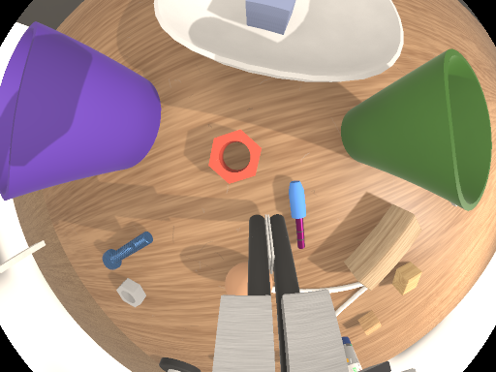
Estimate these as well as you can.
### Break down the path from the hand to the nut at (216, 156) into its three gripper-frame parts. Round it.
Left by 3 cm / up by 5 cm / forward by 1 cm.

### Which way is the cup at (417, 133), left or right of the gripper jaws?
Right.

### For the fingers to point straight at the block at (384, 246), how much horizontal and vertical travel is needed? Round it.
Right by 10 cm / down by 2 cm.

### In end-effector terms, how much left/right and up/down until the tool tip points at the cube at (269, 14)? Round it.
Right by 0 cm / up by 15 cm.

